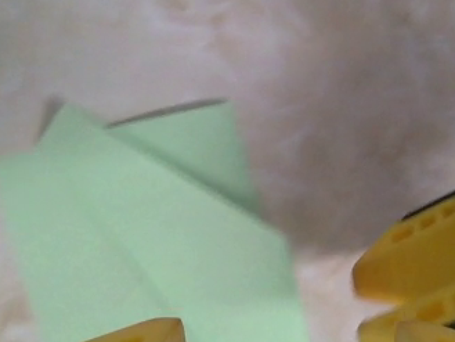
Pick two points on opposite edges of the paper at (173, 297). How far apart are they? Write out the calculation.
Physical span ≈ 10.4 cm
Edges: (44, 335), (289, 264)
Span in pixels = √((289 - 44)² + (335 - 264)²) = 255 px
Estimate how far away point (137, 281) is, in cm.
20.2
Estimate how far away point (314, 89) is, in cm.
27.1
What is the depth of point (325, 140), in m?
0.271
